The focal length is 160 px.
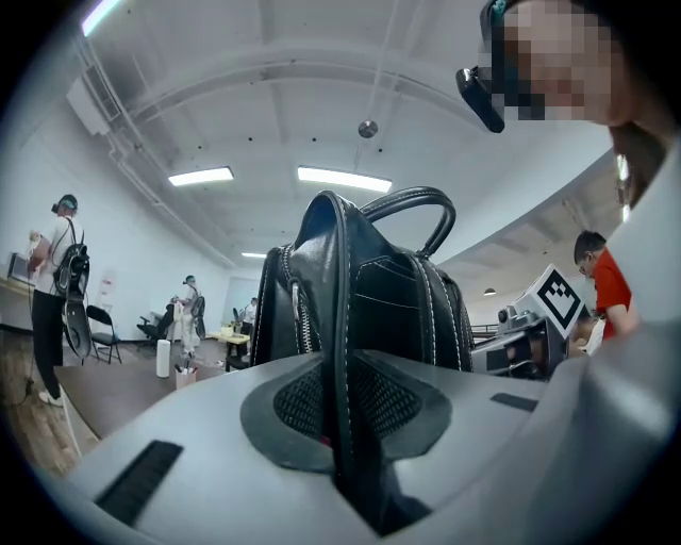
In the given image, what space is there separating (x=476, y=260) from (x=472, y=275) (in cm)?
109.4

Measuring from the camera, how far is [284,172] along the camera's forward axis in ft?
9.208

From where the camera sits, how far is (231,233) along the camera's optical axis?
5.015 metres

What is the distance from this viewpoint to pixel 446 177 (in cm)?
252.4

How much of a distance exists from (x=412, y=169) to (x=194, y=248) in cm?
573.6

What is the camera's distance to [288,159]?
97.94 inches

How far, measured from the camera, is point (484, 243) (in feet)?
6.146

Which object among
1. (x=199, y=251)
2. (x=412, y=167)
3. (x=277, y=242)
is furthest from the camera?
(x=277, y=242)

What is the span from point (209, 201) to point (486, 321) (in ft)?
36.299

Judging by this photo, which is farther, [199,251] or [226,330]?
[199,251]

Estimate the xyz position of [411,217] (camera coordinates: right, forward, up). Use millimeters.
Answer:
(1751, 3765, 1370)

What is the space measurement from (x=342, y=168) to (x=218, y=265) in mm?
4990

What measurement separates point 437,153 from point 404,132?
71.3cm

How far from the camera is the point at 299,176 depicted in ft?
6.101

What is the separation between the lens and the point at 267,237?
5.281 m

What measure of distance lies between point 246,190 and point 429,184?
158.42 inches

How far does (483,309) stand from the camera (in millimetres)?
5934

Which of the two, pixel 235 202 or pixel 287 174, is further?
pixel 235 202

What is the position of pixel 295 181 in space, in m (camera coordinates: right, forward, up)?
(-0.972, 3.026, 1.887)

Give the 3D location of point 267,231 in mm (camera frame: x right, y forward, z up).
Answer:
(-2441, 4926, 1326)

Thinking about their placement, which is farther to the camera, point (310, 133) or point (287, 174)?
point (287, 174)

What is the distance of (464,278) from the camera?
5.736 metres

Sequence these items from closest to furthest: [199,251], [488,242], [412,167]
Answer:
[488,242] → [412,167] → [199,251]
